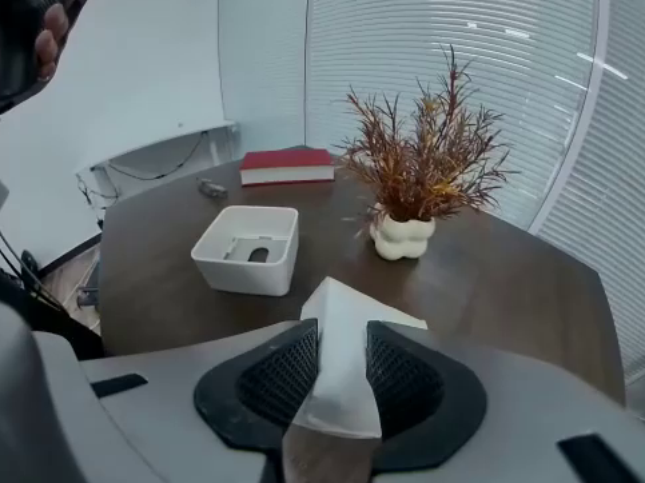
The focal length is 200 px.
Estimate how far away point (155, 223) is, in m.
0.358
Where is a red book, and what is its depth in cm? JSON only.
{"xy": [285, 164], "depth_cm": 53.4}
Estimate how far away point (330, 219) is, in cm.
41.6
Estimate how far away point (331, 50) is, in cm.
68.5
